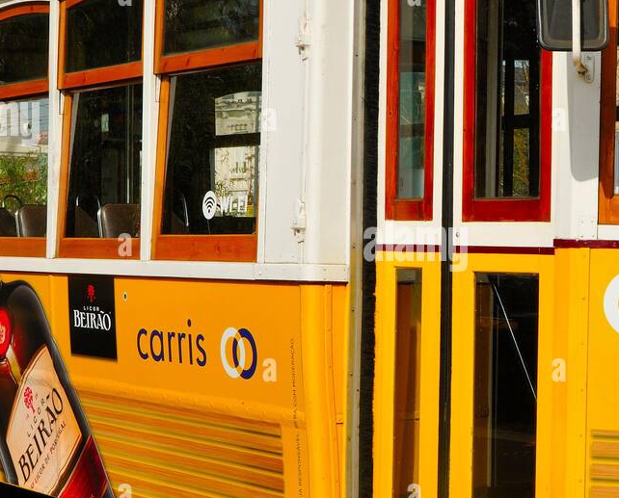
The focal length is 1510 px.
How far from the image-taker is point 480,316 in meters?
4.72

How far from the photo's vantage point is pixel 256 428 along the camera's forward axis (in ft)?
17.4

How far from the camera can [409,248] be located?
4.96 meters

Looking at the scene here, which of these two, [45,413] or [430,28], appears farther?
[45,413]

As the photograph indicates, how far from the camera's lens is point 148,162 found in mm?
5874

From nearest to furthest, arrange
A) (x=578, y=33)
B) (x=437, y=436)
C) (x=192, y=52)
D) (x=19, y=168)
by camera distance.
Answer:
1. (x=578, y=33)
2. (x=437, y=436)
3. (x=192, y=52)
4. (x=19, y=168)

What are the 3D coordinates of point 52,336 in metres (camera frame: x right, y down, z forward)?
(-1.10, 0.38, 6.57)

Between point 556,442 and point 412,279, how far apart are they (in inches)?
33.7

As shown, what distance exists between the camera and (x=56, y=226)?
651 cm

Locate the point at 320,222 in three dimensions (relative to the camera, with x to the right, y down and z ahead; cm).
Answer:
(4, -9, 504)

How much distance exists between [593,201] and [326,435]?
4.20 feet

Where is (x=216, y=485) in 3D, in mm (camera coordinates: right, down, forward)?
(-339, 866, 5539)

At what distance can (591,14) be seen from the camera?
4.09 m

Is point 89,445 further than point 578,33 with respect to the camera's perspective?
Yes

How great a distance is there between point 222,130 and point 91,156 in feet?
3.19

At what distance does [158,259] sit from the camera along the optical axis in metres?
5.83

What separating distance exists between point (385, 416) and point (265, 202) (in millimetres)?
862

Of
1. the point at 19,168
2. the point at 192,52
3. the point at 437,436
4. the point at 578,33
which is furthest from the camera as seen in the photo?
the point at 19,168

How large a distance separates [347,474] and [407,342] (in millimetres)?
485

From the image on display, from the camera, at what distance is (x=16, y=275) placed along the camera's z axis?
682 centimetres

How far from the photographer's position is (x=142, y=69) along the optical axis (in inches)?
233

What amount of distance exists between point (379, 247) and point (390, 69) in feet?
1.94

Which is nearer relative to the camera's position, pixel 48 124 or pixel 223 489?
pixel 223 489
